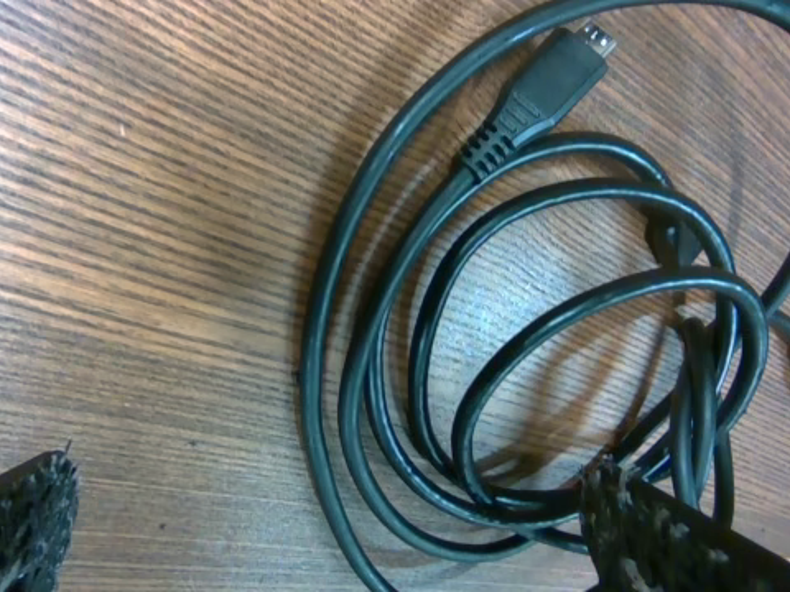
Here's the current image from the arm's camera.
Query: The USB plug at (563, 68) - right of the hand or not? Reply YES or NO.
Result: YES
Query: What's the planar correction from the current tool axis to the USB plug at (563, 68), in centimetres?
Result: right 5.2 and up 6.6
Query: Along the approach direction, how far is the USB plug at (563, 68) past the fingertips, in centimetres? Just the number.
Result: 6.1
